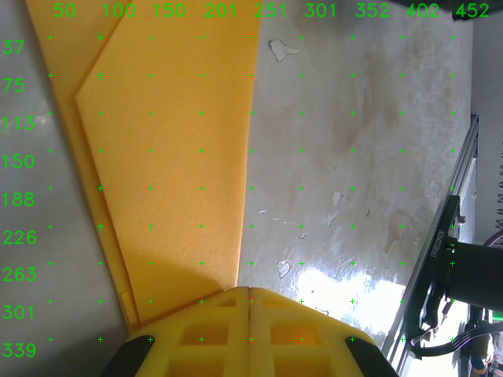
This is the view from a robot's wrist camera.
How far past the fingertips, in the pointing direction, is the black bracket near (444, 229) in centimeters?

21.7 cm

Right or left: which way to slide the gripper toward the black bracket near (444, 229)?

right

